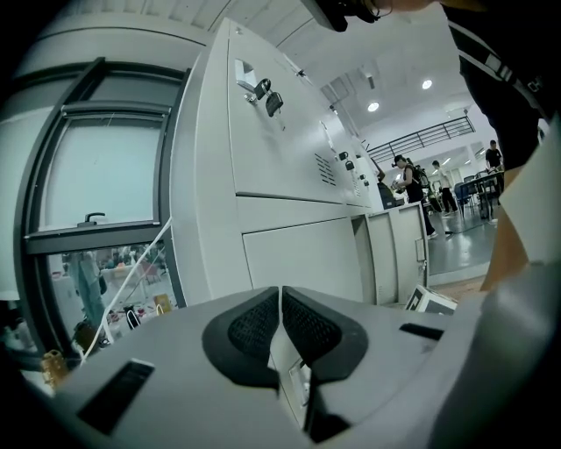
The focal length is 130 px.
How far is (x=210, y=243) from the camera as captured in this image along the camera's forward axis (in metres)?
0.080

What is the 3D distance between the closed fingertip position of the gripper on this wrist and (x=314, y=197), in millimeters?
130

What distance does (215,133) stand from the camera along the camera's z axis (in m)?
0.094

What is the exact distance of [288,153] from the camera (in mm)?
170

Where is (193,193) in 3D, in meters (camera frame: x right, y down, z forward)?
(-0.059, -0.020, 0.079)

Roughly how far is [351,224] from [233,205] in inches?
11.54

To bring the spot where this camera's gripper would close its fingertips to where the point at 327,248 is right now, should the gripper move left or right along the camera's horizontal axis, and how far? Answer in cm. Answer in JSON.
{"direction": "right", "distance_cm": 6.2}

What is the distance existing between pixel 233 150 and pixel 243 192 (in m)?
0.040

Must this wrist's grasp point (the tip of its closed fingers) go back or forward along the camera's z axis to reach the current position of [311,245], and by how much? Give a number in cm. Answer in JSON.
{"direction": "forward", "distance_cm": 5.1}

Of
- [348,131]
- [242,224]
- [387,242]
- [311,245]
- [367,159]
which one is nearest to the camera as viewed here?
[242,224]

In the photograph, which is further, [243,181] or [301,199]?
[301,199]

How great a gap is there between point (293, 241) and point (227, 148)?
109 mm

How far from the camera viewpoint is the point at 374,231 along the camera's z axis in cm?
48.9

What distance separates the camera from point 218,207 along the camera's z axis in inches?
3.47

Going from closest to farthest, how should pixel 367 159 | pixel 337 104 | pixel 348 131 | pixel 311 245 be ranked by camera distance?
pixel 311 245
pixel 367 159
pixel 337 104
pixel 348 131

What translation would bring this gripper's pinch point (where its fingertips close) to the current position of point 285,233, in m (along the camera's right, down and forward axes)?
(-0.003, -0.043, 0.022)

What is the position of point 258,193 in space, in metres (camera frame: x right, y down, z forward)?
(-0.020, -0.027, 0.117)

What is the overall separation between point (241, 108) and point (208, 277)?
174 millimetres

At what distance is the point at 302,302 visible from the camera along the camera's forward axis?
80 millimetres

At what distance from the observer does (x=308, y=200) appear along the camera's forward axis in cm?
18.2

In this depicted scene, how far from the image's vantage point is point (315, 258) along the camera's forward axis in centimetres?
16.2

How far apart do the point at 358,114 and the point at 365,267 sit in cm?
758.5

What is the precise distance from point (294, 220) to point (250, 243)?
6.4 centimetres

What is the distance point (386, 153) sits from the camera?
5104 mm

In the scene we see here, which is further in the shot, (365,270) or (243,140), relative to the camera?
(365,270)

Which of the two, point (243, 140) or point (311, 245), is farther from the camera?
point (311, 245)

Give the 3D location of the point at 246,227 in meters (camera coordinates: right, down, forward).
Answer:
(-0.026, 0.003, 0.102)
